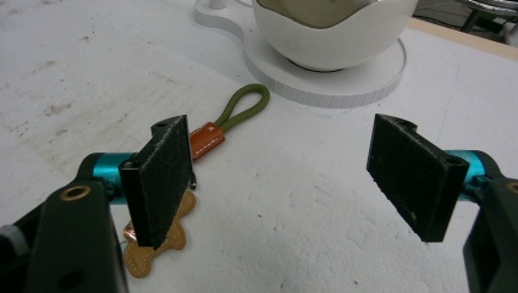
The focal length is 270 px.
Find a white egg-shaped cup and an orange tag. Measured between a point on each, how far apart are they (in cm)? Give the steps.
White egg-shaped cup: pixel (330, 49), depth ≈ 20.4 cm
Orange tag: pixel (208, 137), depth ≈ 20.0 cm
Gap in the image plane ≈ 11.5 cm
Depth gap = 20.4 - 20.0 = 0.4 cm
Straight-line distance = √(gap in the image plane² + depth gap²) = √(11.5² + 0.4²) = 11.5 cm
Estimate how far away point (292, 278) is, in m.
0.153
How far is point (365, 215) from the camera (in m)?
0.177
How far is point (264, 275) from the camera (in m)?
0.154
